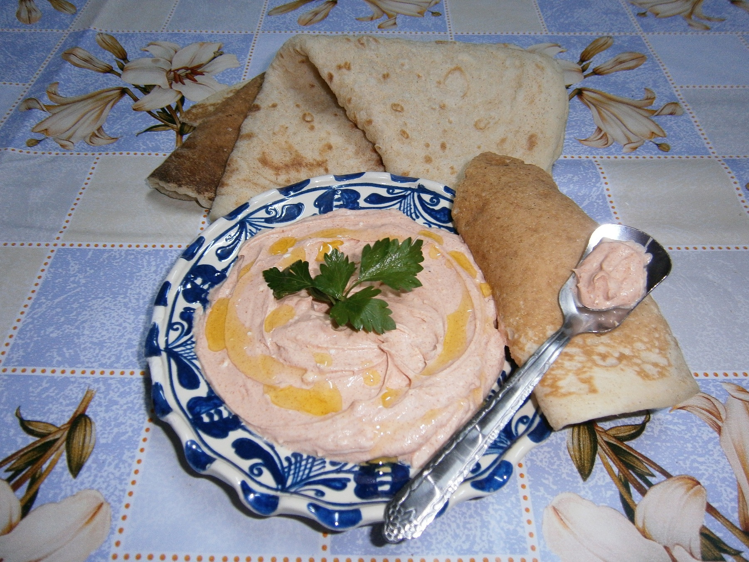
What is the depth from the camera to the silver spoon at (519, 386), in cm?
25.9
